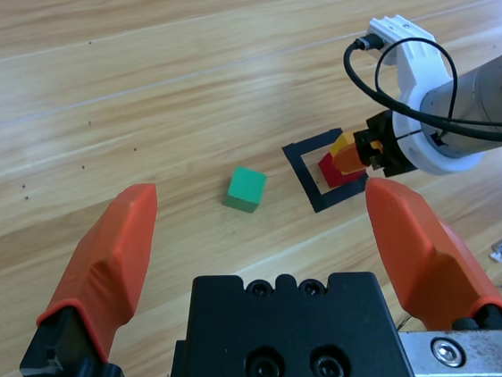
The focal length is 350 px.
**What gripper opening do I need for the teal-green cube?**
About 39 mm across.

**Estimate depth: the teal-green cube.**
Close to 417 mm.

